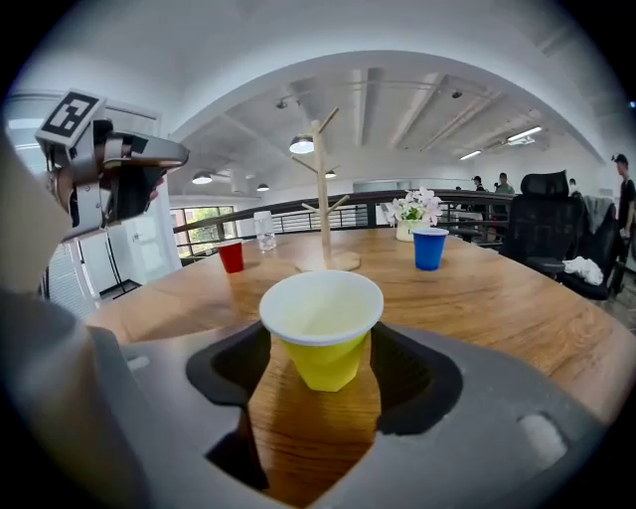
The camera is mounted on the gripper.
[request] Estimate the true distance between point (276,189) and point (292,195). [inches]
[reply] Approx. 33.7in
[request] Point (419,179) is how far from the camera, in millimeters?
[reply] Approx. 5480mm
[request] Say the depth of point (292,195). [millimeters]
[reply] Approx. 6790mm
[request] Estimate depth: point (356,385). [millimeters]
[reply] Approx. 94mm
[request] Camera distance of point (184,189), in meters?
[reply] Approx. 3.431m
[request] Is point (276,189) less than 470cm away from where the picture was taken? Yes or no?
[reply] No
